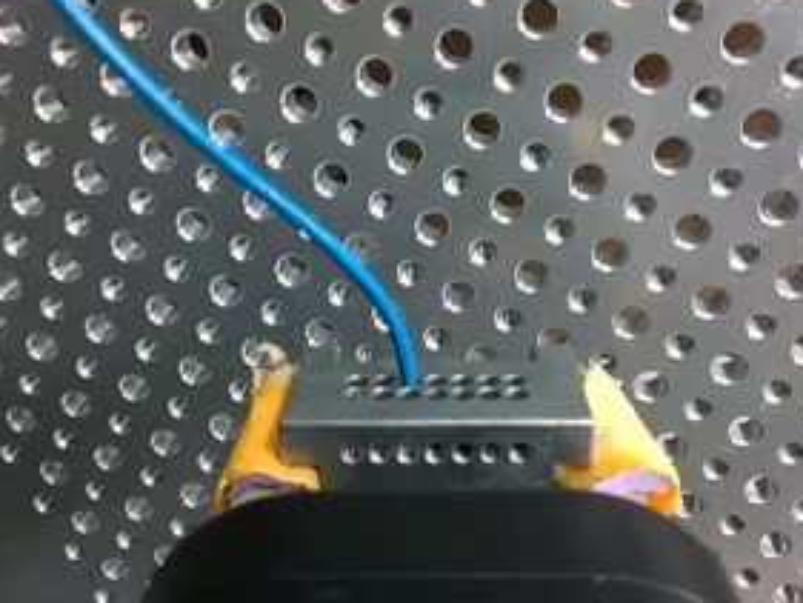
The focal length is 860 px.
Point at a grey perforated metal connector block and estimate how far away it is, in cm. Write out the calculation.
Location: (478, 430)
Opposite edges: (283, 429), (592, 421)
Size in the image = sqrt((592 - 283)^2 + (429 - 421)^2) = 309 px
True size ≈ 3.9 cm
Distance = focal length * true size / size in the image = 860 * 3.9 / 309 = 10.9 cm
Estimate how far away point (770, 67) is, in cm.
19.2
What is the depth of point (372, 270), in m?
0.226
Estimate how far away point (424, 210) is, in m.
0.216
